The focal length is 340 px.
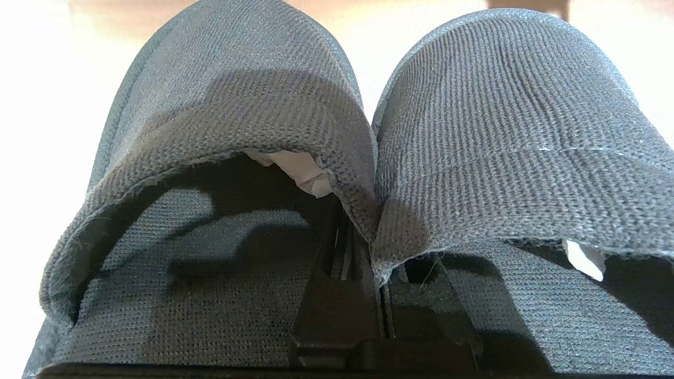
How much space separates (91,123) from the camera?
0.58 metres

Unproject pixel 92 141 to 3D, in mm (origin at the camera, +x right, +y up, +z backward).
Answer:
(-428, 92, -584)

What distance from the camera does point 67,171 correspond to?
0.59m

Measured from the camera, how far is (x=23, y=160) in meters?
0.59

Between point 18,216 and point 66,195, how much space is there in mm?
98

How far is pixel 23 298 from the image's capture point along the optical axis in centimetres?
61.1

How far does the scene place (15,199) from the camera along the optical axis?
1.954ft

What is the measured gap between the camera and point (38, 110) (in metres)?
0.58

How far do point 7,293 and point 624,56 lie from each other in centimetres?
113.4

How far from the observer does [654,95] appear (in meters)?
0.55

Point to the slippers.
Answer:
(473,131)

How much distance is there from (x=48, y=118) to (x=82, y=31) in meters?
0.16

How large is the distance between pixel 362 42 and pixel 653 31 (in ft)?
1.50

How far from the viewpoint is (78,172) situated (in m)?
0.59

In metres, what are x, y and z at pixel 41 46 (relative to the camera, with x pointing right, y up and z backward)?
(-0.507, 0.252, -0.571)
